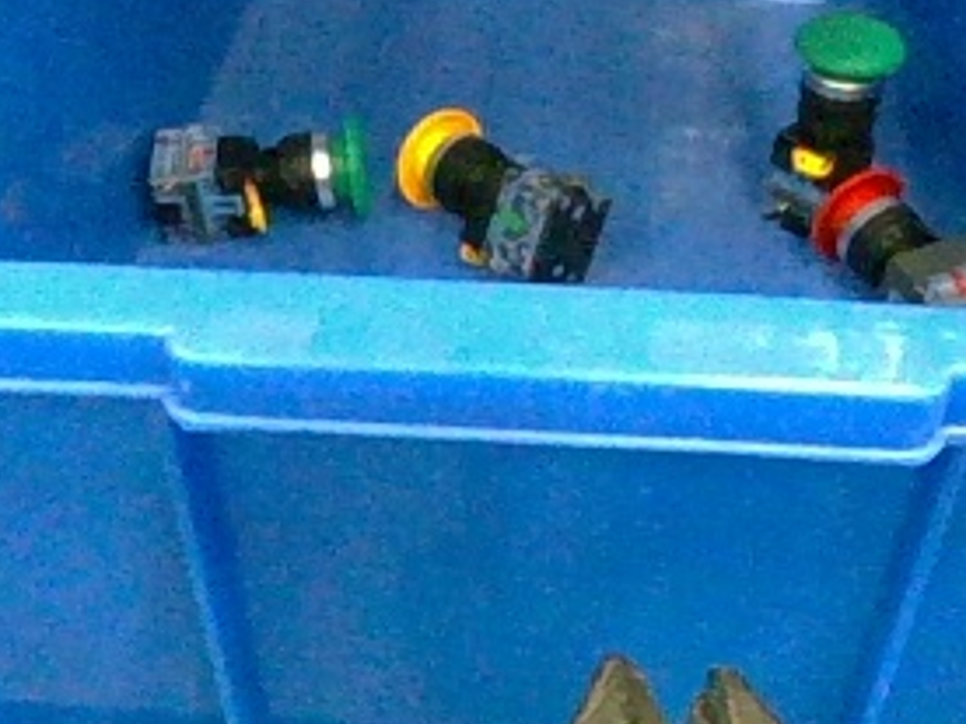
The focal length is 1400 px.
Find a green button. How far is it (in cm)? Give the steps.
Position in the image: (841, 47)
Endpoints: (796, 47), (904, 47)
Apparent size = 904 - 796 = 108 px
Real size: about 4.0 cm
Depth = focal length * real size / apparent size = 1400 * 4.0 / 108 = 51.9 cm
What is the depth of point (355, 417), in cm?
21.6
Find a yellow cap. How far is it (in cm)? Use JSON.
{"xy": [414, 162], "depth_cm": 52.0}
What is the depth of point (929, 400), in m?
0.210
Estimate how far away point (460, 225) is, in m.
0.520
